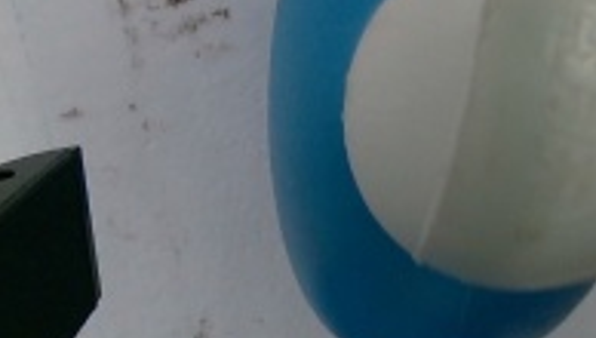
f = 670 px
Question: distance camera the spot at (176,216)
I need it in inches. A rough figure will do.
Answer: 10 in.

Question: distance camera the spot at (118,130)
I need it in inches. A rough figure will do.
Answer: 10 in.

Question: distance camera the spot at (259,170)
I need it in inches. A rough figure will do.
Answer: 10 in.

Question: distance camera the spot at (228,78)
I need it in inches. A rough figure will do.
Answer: 10 in.

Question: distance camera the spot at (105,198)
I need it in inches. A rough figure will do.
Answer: 10 in.

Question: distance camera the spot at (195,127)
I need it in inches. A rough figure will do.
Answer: 10 in.

